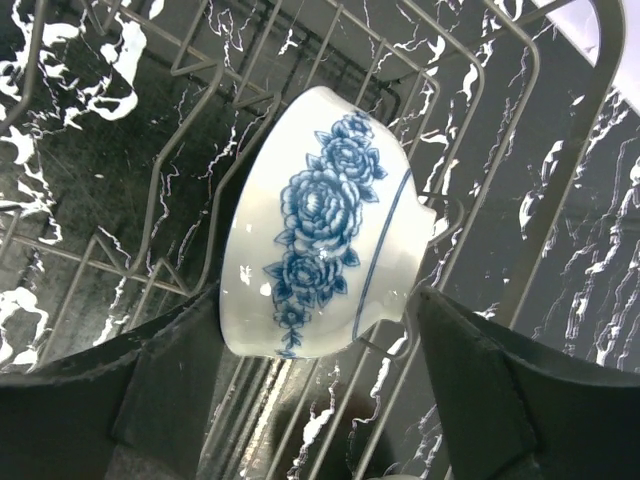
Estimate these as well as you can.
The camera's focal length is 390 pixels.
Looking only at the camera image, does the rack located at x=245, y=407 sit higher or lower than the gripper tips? The rack located at x=245, y=407 is lower in the camera image.
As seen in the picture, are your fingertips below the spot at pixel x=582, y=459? No.
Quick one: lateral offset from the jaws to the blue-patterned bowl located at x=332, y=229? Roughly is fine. 4 millimeters right, roughly.
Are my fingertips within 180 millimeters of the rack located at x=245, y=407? Yes
